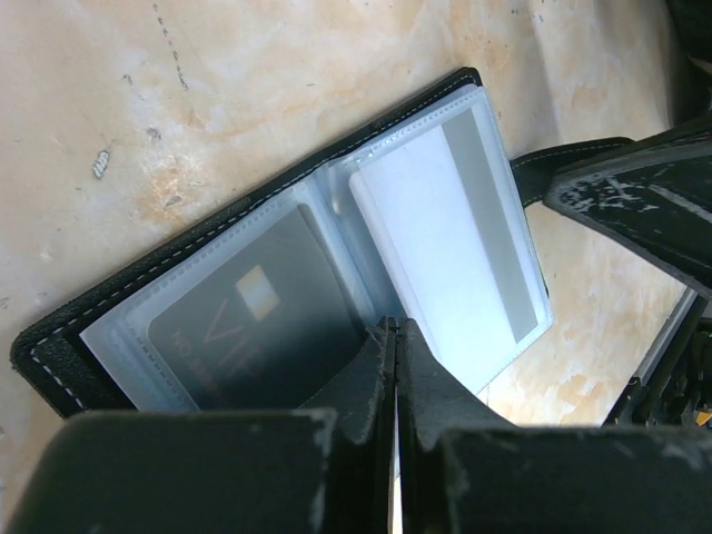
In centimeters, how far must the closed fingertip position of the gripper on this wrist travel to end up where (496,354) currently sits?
4.7

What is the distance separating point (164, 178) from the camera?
0.369 ft

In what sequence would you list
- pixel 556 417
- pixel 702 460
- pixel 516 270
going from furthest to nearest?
pixel 556 417 → pixel 516 270 → pixel 702 460

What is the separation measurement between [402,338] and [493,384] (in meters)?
0.090

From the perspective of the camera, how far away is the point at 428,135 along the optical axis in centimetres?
14.0

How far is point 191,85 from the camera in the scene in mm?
115

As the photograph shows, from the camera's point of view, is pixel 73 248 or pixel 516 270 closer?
pixel 73 248

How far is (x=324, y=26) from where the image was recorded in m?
0.136

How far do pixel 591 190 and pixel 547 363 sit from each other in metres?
0.092

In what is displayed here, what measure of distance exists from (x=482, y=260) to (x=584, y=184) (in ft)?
0.158

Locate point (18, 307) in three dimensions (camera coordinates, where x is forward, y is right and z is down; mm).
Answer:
(98, -65, 8)

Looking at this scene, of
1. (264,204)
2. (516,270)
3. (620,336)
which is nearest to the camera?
(264,204)

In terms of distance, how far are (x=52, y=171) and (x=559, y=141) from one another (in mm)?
197

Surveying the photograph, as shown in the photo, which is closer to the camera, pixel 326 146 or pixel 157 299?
pixel 157 299

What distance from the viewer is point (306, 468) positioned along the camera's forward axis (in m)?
0.032

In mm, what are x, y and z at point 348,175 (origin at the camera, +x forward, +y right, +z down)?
(130, -2, -25)

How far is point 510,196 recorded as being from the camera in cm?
16.2

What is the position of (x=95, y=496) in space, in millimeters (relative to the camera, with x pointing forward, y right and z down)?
(32, -17, 15)

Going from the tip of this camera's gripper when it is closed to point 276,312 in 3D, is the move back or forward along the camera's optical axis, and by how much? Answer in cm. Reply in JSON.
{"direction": "back", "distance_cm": 2.8}

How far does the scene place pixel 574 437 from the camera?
0.103 feet

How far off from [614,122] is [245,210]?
222 mm

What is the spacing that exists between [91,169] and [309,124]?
55 millimetres

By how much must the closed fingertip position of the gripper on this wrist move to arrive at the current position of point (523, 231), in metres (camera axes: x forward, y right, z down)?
(0.020, 0.048, -0.032)

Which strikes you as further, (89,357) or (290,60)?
(290,60)

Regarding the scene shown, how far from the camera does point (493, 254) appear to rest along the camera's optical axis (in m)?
0.163

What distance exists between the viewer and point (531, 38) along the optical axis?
197 millimetres

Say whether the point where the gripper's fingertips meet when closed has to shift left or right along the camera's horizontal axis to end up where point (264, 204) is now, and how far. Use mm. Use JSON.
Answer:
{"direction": "left", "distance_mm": 35}
